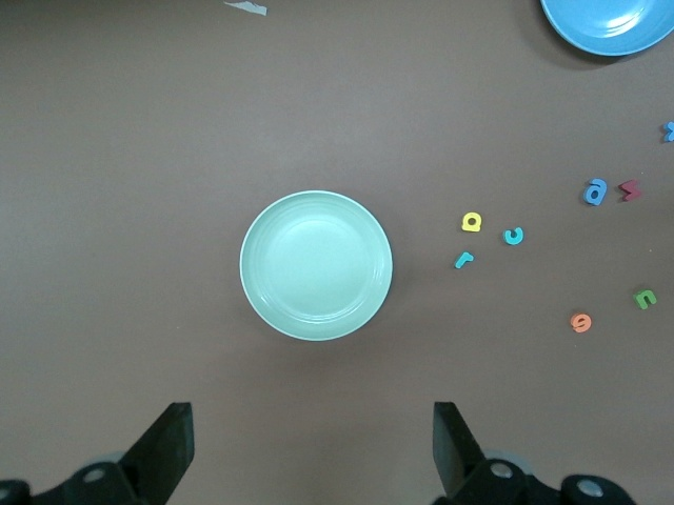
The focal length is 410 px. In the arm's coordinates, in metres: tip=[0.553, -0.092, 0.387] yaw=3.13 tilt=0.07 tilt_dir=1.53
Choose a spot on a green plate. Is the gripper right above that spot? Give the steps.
Green plate: at (317, 264)
Where the gripper would land: (333, 257)
Gap right in the picture ≈ -0.022 m
Gap up in the picture ≈ -0.009 m
Picture right, in the arm's axes = (cos(yaw), sin(yaw)) = (cos(3.13), sin(3.13)) = (-1.000, 0.012)
Picture up, in the arm's axes = (-sin(yaw), cos(yaw)) = (-0.012, -1.000)
Move = gap right × picture right + gap up × picture up = -0.022 × (-1.000, 0.012) + (-0.009) × (-0.012, -1.000) = (0.022, 0.009) m
Goal = tip + move = (0.553, -0.092) + (0.022, 0.009) = (0.575, -0.083) m
Distance to move = √(0.022² + 0.009²) = 0.024 m
Lined up (within 0.02 m)? 0.024 ≥ 0.02, so no
